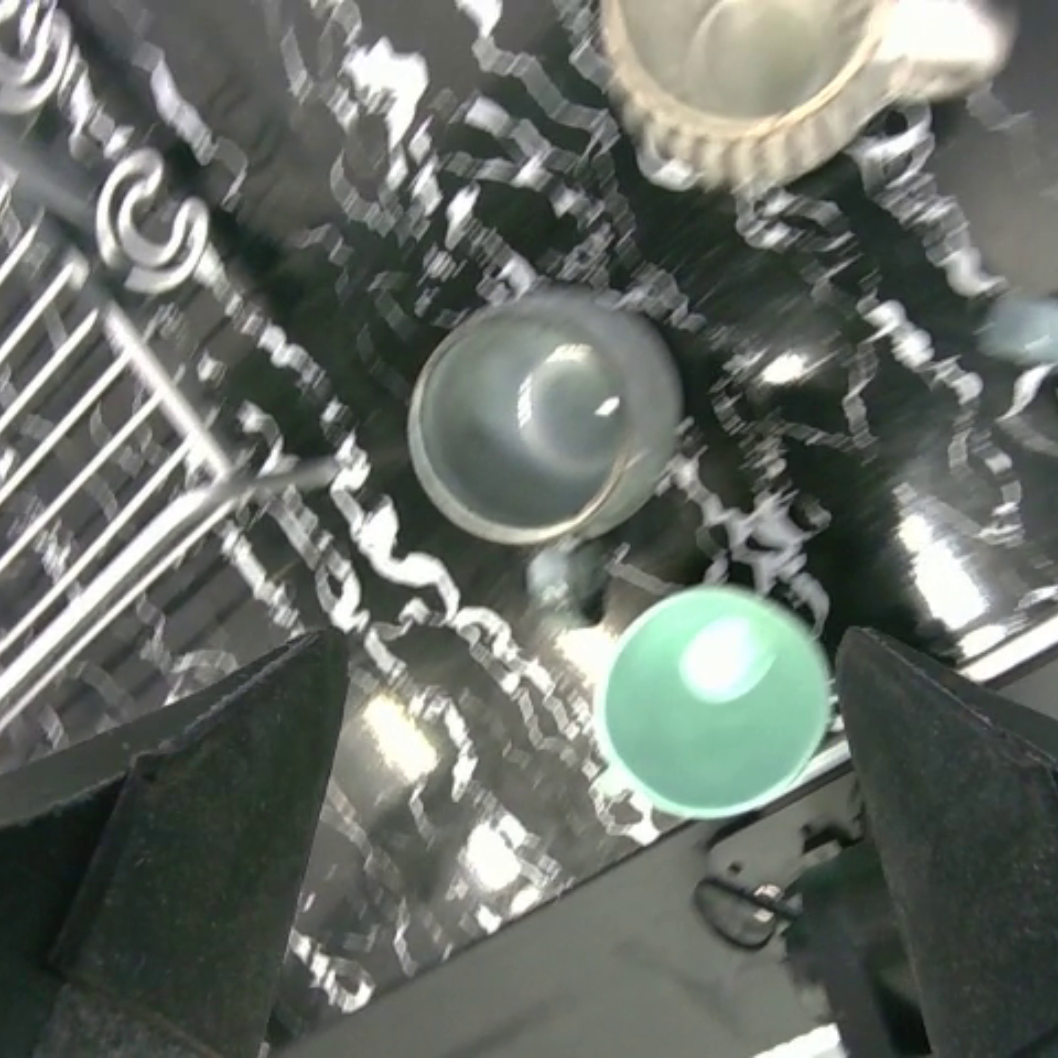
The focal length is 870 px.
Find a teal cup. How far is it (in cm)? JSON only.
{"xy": [715, 695], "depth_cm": 38.5}
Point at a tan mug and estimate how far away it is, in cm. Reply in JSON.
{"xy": [739, 89], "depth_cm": 33.7}
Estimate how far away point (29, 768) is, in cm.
8.8
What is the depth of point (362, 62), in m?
0.375
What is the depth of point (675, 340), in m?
0.365
